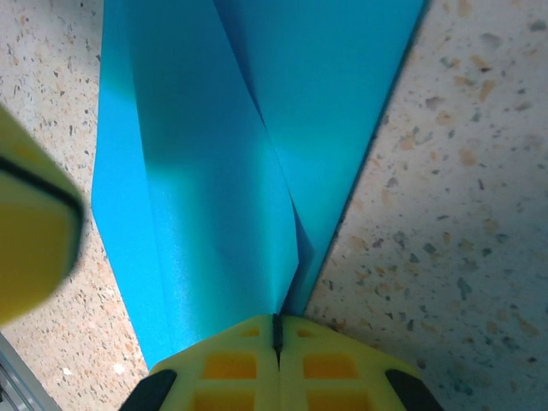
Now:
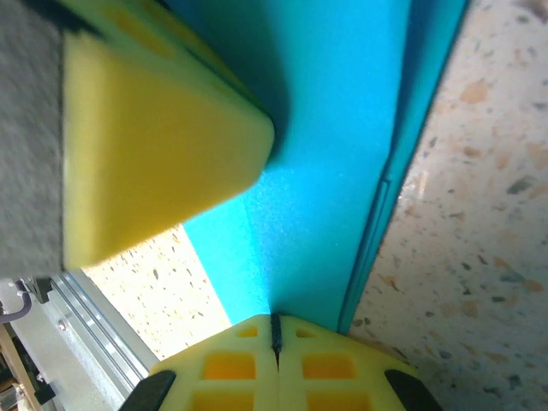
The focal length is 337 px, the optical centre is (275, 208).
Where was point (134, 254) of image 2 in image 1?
[104, 387]
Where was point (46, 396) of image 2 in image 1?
out of view
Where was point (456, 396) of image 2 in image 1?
on the gripper
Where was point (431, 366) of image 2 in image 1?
on the gripper
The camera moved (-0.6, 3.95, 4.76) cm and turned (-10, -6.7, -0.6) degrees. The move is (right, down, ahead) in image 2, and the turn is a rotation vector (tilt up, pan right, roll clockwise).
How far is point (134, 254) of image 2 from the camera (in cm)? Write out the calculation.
In image 1: (104, 387)
Lens distortion: small
With the camera's turn undone = (104, 387) rotated by (10, 6.7, 0.6) degrees = (159, 310)
Shift in y = 310 - 254 = 56 px
Pixels from centre = 310 - 208 = 102 px
Depth = (focal length * move down - pixels from centre * move ahead) / shift = (337 * 3.95 - 102 * 4.76) / 56 = (1331.15 - 485.52) / 56 = 845.63 / 56 = 15.1 cm
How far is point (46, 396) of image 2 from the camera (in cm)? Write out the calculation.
In image 1: out of view, so can't triangulate
Depth ~ 61.3 cm
